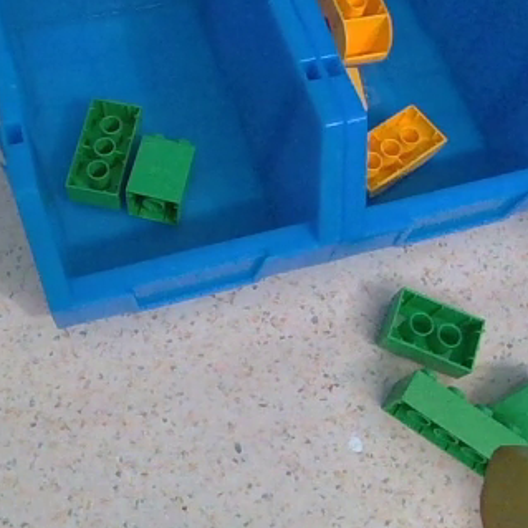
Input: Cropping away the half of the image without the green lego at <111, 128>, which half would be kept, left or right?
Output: Left
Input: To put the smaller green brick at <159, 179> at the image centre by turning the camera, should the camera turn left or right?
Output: Left
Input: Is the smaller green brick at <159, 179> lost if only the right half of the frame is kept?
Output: Yes
